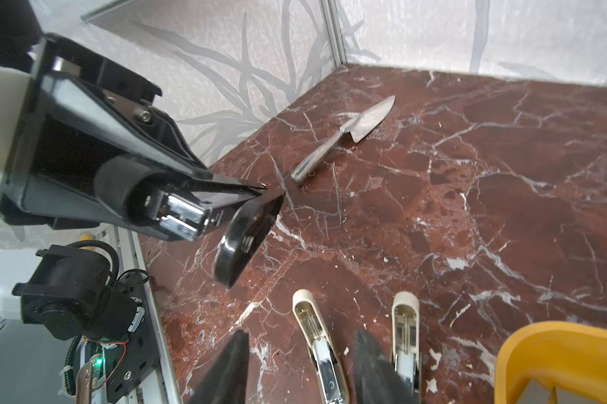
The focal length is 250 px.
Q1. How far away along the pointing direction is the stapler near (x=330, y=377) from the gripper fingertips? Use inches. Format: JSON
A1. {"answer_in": 3.5}

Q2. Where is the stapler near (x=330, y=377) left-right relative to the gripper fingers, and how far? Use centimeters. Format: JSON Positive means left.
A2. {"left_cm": -3.5}

